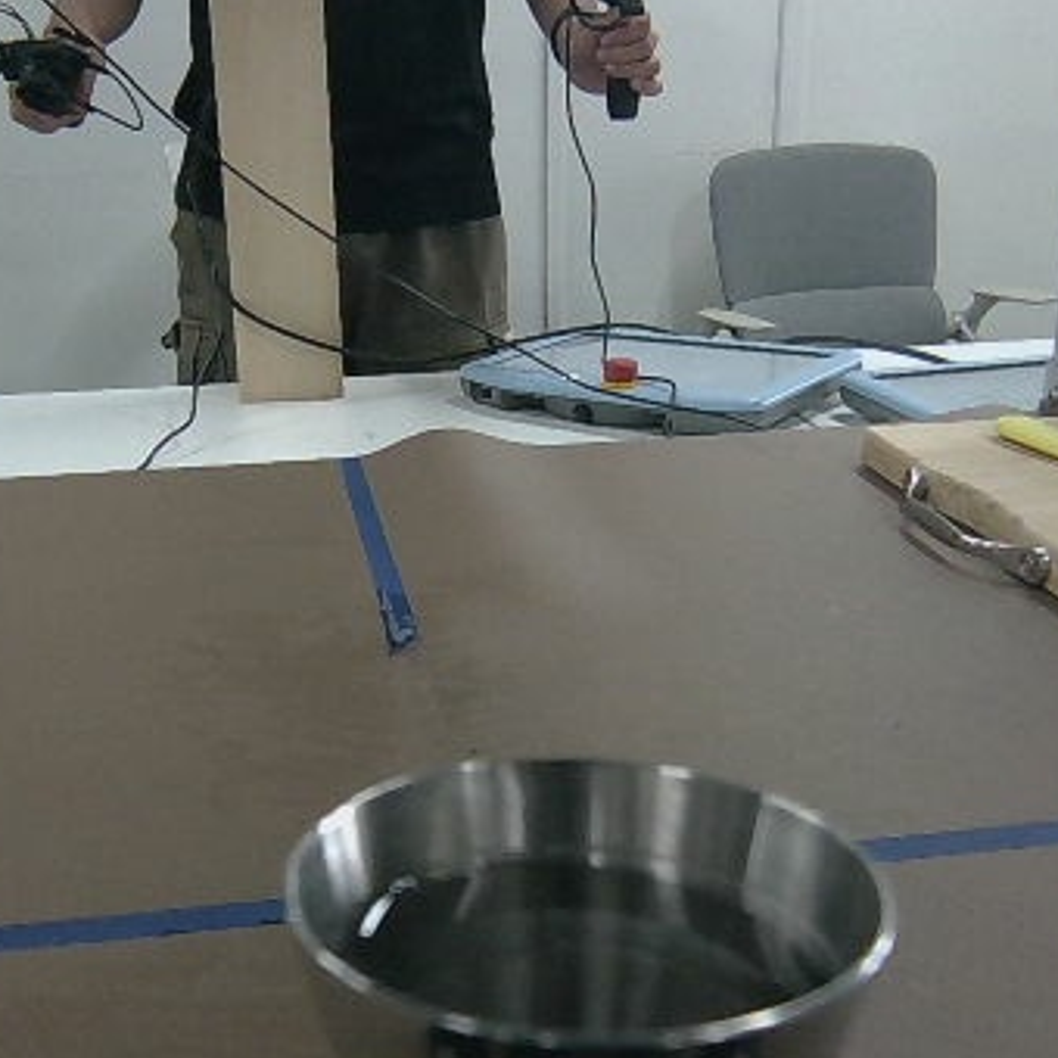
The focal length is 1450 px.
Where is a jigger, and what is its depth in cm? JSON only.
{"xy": [592, 972], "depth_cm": 21.1}
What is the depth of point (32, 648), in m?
0.49
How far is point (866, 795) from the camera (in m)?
0.38
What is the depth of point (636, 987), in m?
0.21
